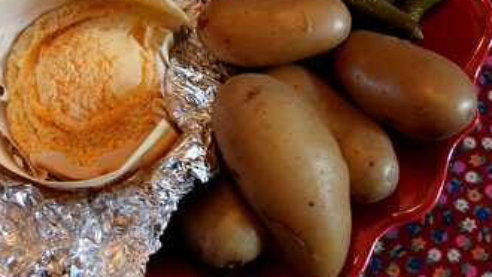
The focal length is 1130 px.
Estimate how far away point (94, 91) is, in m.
0.507
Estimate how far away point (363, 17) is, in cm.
52.3
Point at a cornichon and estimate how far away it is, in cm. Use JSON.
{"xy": [382, 12], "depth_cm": 51.5}
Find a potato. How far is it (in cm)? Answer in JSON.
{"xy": [287, 172], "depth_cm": 46.3}
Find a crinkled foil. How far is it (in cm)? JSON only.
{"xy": [20, 206], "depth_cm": 49.9}
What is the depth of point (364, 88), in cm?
49.3
